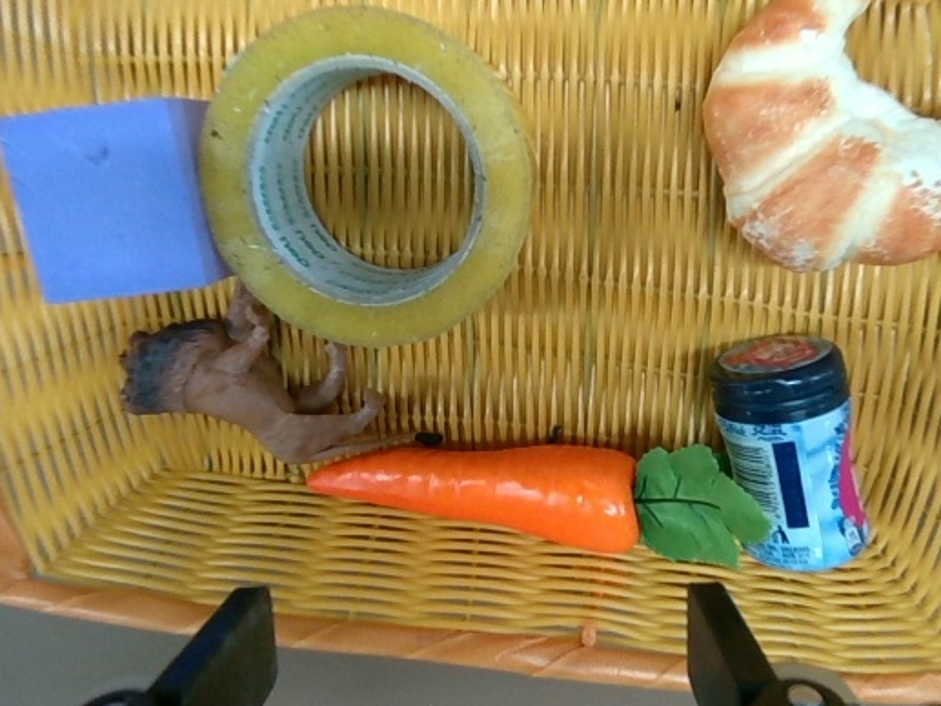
> How much more forward travel do the fingers need to be level with the tray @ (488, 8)?
[1] 0.04 metres
[2] 0.06 metres
[3] 0.02 metres
[4] 0.12 metres
4
> Along the hand's up/down axis, how far is the brown toy animal from the gripper's pointing line?
[1] 0.03 metres up
[2] 0.03 metres down
1
> Am I to the right of the brown toy animal, meaning I should slide left?
[1] No
[2] Yes
2
> Report the horizontal and vertical correction that brings the gripper in line with the tape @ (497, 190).
[1] 0.00 metres right, 0.10 metres down
[2] 0.00 metres right, 0.10 metres up
2
> The small jar: lateral and vertical shift needed to align the TCP?
[1] 0.10 metres right, 0.01 metres up
[2] 0.10 metres left, 0.01 metres up
1
> would 0.05 metres of forward travel leave the gripper short of the carrot
[1] Yes
[2] No
1
> how far forward must the claw go to be level with the brown toy animal
[1] 0.06 metres
[2] 0.26 metres
[3] 0.12 metres
3
